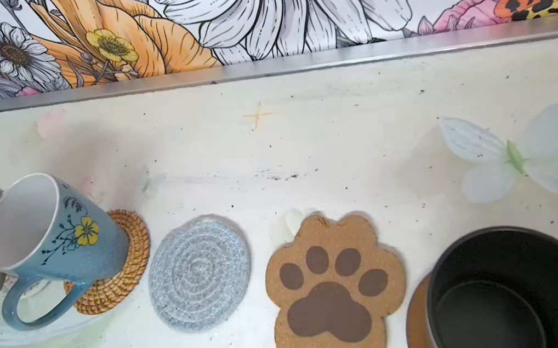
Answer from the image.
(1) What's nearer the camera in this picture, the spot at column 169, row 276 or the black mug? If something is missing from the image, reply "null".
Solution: the black mug
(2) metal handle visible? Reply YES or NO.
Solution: NO
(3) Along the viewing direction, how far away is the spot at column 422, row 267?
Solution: 29.5 cm
